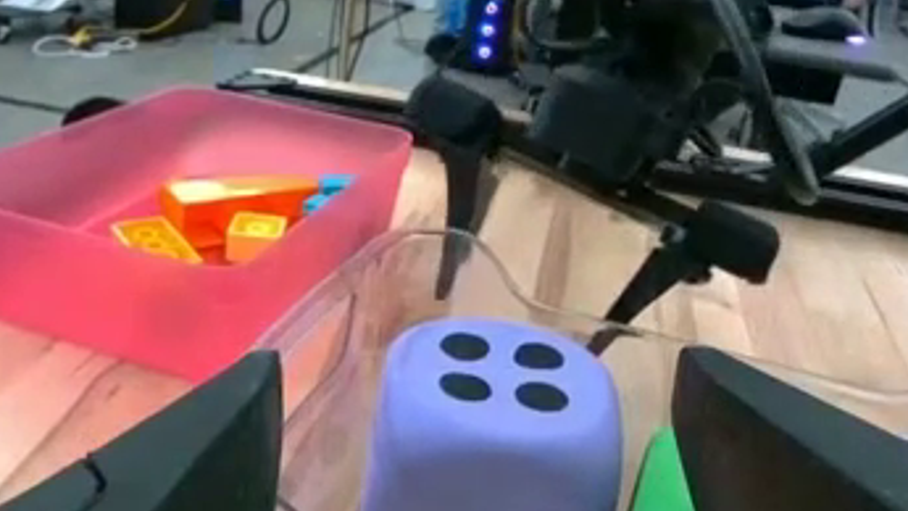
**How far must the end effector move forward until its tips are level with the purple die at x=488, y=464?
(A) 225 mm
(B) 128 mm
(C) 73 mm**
B

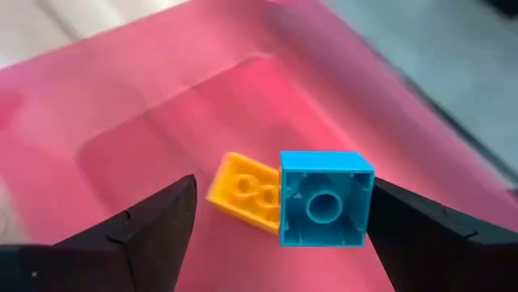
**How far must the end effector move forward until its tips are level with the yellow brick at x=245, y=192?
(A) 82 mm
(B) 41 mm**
B

